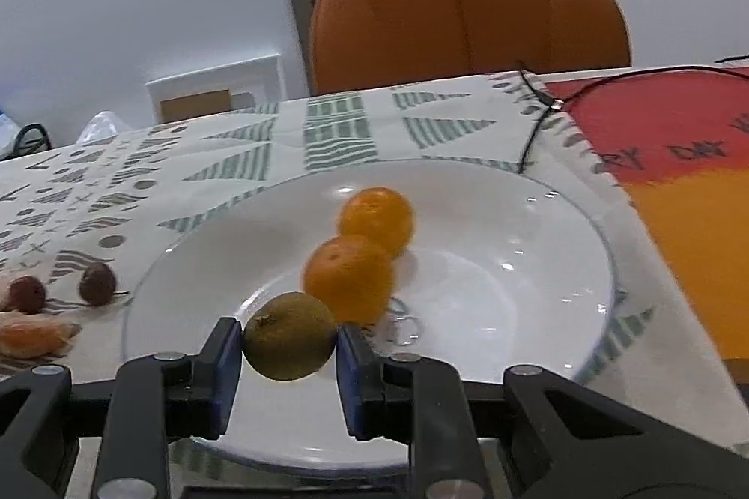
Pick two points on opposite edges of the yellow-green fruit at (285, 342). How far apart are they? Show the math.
Actual size ≈ 2.3 cm
Opposite edges: (257, 371), (323, 305)
Apparent size = √((323 - 257)² + (371 - 305)²) = 93 px
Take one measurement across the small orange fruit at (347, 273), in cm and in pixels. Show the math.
Actual size ≈ 4.0 cm
Opposite edges: (318, 247), (386, 308)
Apparent size = √((386 - 318)² + (308 - 247)²) = 91 px
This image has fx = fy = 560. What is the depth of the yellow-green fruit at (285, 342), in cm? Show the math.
Distance = focal length · actual size / apparent size = 560 · 2.3 / 93 = 13.8 cm
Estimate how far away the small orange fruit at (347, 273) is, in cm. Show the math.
Distance = focal length · actual size / apparent size = 560 · 4.0 / 91 = 24.6 cm
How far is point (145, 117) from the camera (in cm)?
192.3
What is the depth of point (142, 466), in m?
0.061
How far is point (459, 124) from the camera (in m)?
0.440
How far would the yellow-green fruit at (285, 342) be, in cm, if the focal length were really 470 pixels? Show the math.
Distance = focal length · actual size / apparent size = 470 · 2.3 / 93 = 11.6 cm
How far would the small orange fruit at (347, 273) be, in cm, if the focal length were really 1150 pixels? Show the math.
Distance = focal length · actual size / apparent size = 1150 · 4.0 / 91 = 50.5 cm
